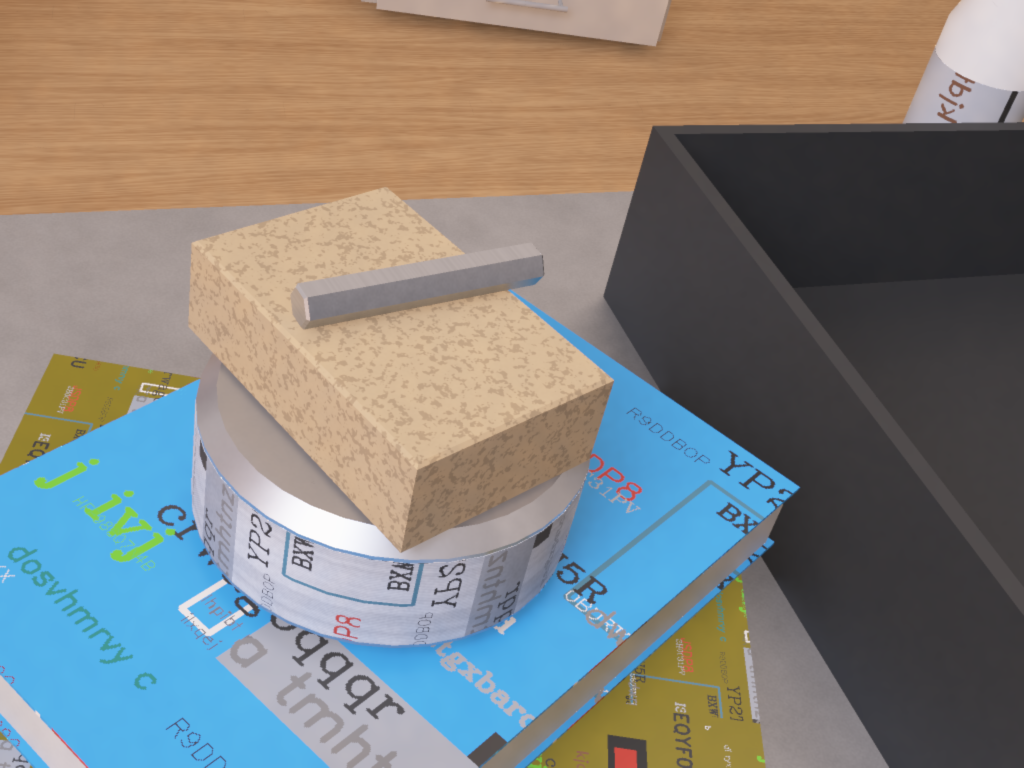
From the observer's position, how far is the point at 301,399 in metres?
0.26

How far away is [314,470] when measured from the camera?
0.26m

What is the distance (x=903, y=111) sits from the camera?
2617 millimetres

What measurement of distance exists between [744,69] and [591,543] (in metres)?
2.45

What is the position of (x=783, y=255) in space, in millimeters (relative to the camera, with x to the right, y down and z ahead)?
(106, -50, 518)

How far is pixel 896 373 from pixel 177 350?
264mm

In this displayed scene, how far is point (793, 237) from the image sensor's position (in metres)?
0.51

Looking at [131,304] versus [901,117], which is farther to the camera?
[901,117]

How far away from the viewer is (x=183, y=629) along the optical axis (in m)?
0.27

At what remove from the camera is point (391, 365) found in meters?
0.25

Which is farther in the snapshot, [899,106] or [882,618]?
[899,106]

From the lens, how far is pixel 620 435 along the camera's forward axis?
34.0cm

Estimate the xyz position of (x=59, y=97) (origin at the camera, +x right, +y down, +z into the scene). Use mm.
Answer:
(-709, -449, 2077)

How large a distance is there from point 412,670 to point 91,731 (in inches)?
2.49

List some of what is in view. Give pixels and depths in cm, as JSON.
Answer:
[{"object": "box", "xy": [399, 379], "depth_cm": 25.0}]

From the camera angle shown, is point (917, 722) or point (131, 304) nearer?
point (917, 722)

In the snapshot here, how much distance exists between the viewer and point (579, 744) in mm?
292

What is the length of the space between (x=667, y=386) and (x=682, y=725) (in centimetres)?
18.2
